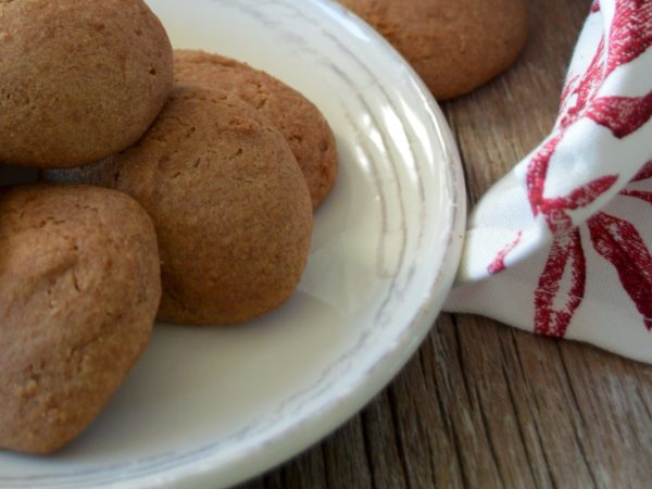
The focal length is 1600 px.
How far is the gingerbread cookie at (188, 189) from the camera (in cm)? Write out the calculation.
Opposite edges: (173, 92), (287, 300)
Physical span ≈ 4.2 cm
Span in pixels = √((287 - 173)² + (300 - 92)²) = 237 px
Distance = focal length · physical span / span in pixels = 1600 · 4.2 / 237 = 28.4 cm
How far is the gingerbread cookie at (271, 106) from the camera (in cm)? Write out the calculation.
Opposite edges: (175, 49), (330, 192)
Physical span ≈ 4.1 cm
Span in pixels = √((330 - 175)² + (192 - 49)²) = 211 px
Distance = focal length · physical span / span in pixels = 1600 · 4.1 / 211 = 31.1 cm
